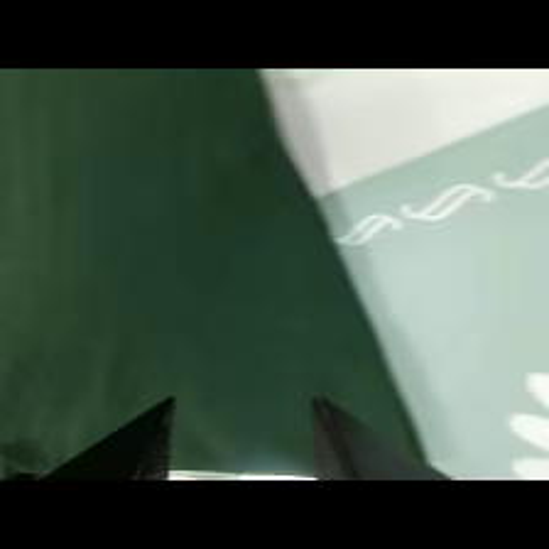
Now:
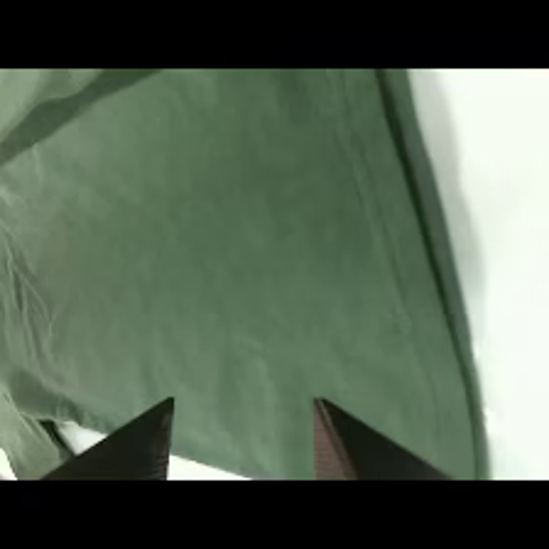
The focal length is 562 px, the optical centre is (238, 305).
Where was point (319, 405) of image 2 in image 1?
on the gripper
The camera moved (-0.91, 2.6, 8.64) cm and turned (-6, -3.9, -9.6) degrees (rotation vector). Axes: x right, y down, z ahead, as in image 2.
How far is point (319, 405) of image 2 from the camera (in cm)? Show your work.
In image 1: it moves with the camera, so can't triangulate
Depth by eye ≈ 18.7 cm
